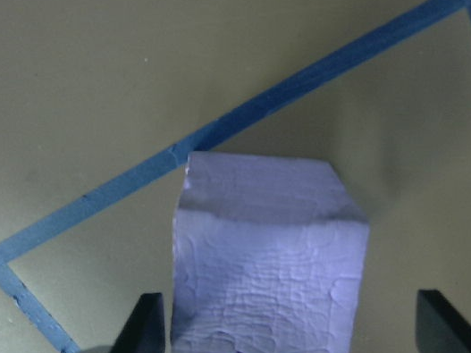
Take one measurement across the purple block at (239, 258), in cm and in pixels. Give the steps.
True size ~ 6.0 cm
Opposite edges: (172, 256), (363, 262)
Size in the image = sqrt((363 - 172)**2 + (262 - 256)**2) = 191 px
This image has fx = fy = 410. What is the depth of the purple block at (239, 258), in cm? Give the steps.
Distance from the camera = focal length * true size / size in the image = 410 * 6.0 / 191 = 12.9 cm
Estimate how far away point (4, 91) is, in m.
0.166
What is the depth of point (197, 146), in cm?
17.9
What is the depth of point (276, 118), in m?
0.179
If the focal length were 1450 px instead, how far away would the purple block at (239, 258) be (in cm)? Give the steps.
Distance from the camera = focal length * true size / size in the image = 1450 * 6.0 / 191 = 45.5 cm
